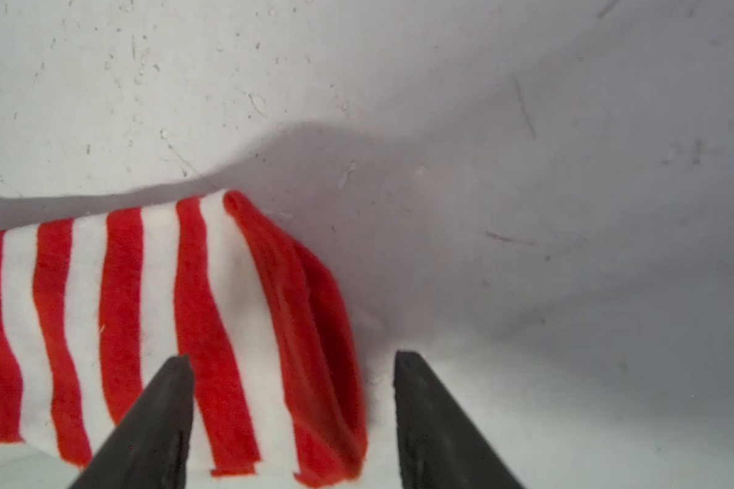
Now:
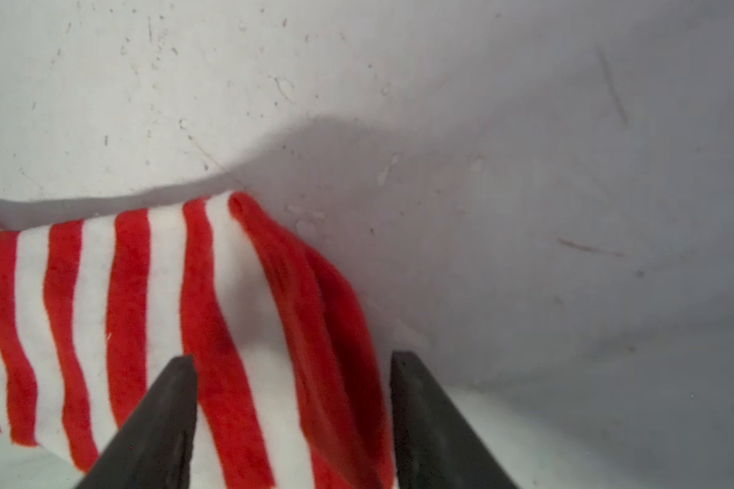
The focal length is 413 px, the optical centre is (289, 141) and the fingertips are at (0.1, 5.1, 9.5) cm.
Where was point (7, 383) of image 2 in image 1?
out of view
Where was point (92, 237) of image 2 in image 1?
[83, 235]
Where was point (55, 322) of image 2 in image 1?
[45, 317]
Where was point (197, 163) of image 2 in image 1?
[176, 170]
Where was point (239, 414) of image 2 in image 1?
[228, 395]
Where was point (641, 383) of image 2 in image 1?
[550, 349]
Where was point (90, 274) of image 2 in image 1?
[82, 270]
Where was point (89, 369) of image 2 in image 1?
[81, 360]
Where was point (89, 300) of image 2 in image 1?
[81, 295]
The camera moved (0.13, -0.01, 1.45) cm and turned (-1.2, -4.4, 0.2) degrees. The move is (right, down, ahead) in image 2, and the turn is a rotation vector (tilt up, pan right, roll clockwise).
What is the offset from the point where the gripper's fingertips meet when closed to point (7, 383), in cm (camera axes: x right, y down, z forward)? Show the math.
Same point in image 1: out of view, so can't triangulate
Estimated depth ≈ 16.0 cm
Right of the camera ≈ -11.0 cm
Down from the camera ≈ 8.8 cm
From the fingertips = (right, down, depth) − fingertips = (-11.0, 8.8, 16.0) − (0.1, 5.1, 9.5) = (-11.1, 3.7, 6.5) cm
Between the fingers? no
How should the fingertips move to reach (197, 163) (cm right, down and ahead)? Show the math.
Same point in image 1: (176, 170)
Lens distortion: small
With the camera's turn undone = (176, 170) rotated by (1.2, 4.4, -0.2) degrees = (210, 161)
Parallax in x = 210 − 197 = 13 px
Pixels from centre = 210 − 289 = -79 px
Depth = (focal length × move right − pixels from centre × move ahead) / parallax = (413 × 0.13 − (-79) × 1.45) / 13 = (53.69 − (-114.55)) / 13 = 168.24 / 13 = 12.9 cm
Right of the camera = (x − centre x) × depth / focal length = (197 − 289) × 12.9 / 413 = -2.9 cm
Down from the camera = (y − centre y) × depth / focal length = (163 − 141) × 12.9 / 413 = 0.7 cm
From the fingertips = (right, down, depth) − fingertips = (-2.9, 0.7, 12.9) − (0.1, 5.1, 9.5) = (-3.0, -4.4, 3.4) cm
Between the fingers? no
